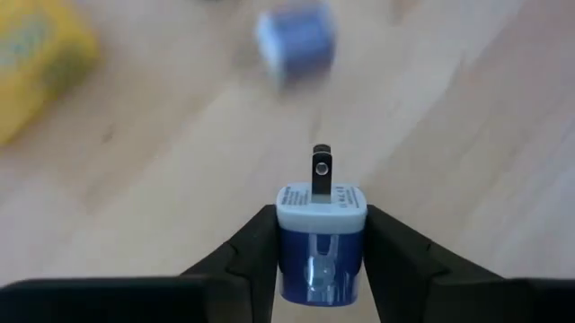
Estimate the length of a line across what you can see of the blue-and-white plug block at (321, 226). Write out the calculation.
Actual size ≈ 2.4 cm
Edge pixels: (280, 226), (364, 226)
Size in pixels = 364 - 280 = 84 px
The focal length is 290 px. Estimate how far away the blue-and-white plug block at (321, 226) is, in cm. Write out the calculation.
Depth = focal length × actual size / size in pixels = 290 × 2.4 / 84 = 8.3 cm
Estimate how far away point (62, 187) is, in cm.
15.5
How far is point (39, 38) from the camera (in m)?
0.150
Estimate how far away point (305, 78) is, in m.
0.161
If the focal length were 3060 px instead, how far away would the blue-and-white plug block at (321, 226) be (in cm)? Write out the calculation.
Depth = focal length × actual size / size in pixels = 3060 × 2.4 / 84 = 87.4 cm
